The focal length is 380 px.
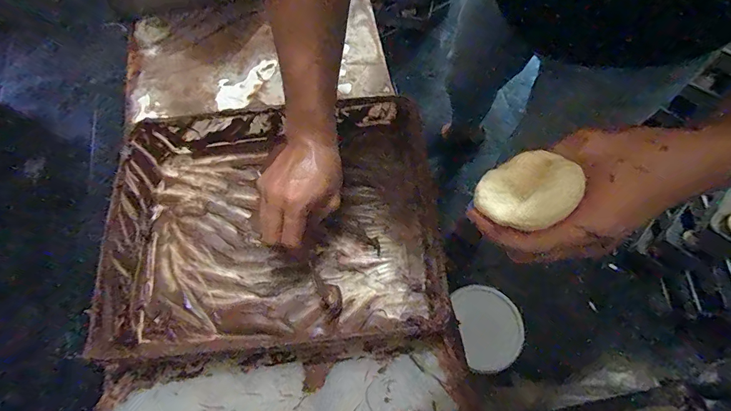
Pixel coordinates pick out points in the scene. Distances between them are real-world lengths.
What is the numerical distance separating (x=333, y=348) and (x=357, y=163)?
0.232 meters

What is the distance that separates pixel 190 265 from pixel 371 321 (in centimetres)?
22.9

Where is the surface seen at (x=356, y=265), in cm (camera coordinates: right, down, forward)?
(-1.1, 7.1, 45.4)

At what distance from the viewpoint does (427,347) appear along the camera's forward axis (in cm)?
39.3

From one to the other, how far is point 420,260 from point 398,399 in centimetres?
15.9

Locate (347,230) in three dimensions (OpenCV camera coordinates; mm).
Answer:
(-22, 31, 471)

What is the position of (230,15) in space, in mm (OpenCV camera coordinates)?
(-220, -309, 621)

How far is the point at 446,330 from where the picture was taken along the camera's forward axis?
406 millimetres

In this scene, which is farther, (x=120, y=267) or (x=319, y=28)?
(x=120, y=267)

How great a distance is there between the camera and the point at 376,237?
1.523 ft

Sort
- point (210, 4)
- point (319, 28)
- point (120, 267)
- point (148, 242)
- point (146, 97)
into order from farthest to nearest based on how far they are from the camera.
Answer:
point (210, 4) → point (146, 97) → point (148, 242) → point (120, 267) → point (319, 28)

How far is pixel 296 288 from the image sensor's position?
450 millimetres

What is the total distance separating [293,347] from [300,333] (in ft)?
0.055

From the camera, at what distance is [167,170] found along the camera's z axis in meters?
0.521

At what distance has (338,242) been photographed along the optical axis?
18.36 inches

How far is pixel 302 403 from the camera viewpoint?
0.356 metres

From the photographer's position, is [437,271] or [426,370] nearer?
[426,370]

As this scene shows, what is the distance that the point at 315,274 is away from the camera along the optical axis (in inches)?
17.91

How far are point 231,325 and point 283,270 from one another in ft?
0.274

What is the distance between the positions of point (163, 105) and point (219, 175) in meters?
0.156

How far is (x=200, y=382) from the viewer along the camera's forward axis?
392 mm

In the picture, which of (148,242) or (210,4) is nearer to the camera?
(148,242)

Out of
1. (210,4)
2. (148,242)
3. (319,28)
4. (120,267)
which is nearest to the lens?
(319,28)
